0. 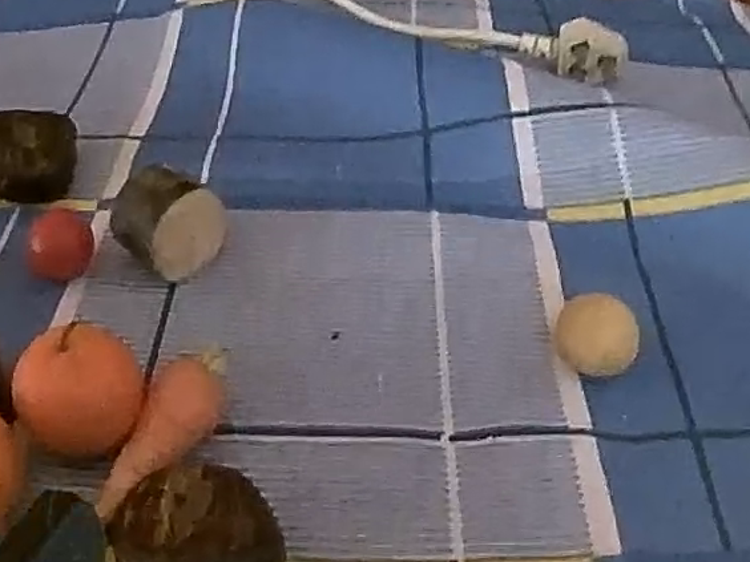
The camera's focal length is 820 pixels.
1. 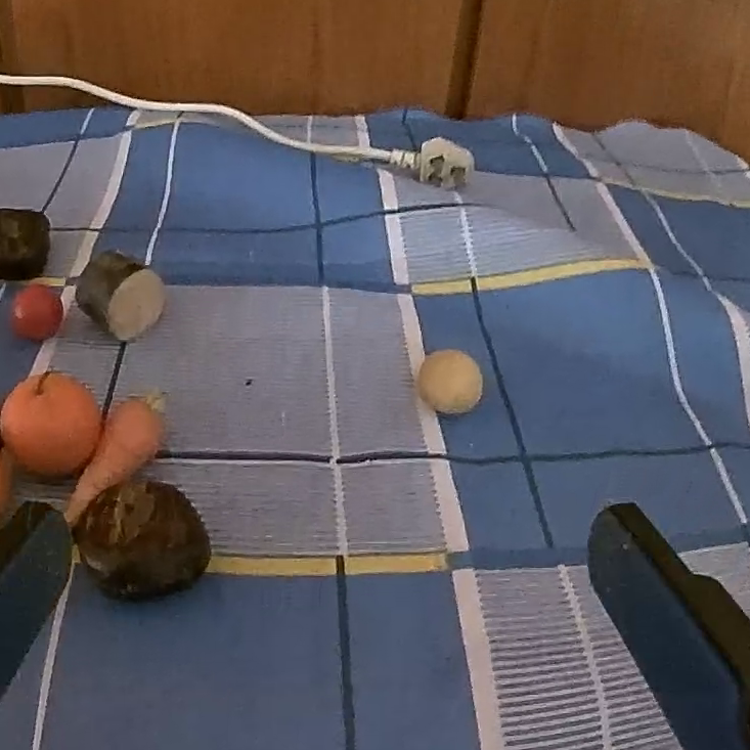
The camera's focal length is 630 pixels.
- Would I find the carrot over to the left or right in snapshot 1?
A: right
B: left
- B
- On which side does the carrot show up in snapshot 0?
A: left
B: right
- A
